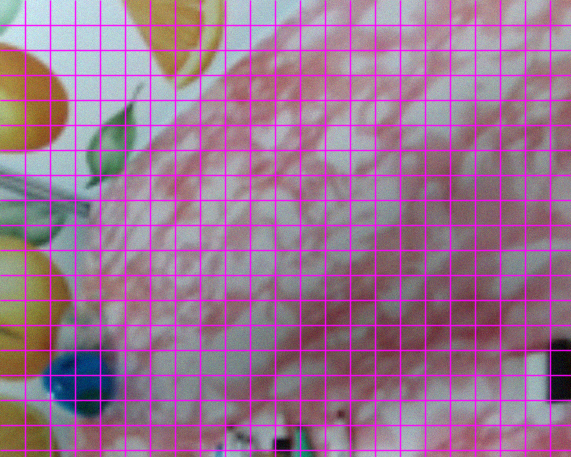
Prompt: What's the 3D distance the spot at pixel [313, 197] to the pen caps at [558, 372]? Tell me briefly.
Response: Looks like 10.9 in.

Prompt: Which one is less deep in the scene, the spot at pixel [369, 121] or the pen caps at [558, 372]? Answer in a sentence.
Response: The pen caps at [558, 372] sit closer.

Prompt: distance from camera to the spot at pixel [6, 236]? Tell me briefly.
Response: 31.7 in or so.

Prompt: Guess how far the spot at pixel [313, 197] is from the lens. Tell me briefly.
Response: 17.6 in.

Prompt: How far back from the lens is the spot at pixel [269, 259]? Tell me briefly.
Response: Somewhere near 18.3 in.

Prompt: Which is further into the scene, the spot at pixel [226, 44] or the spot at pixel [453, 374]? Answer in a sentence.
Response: It would be the spot at pixel [226, 44].

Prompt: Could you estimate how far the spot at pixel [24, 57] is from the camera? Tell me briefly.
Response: About 23.8 in.

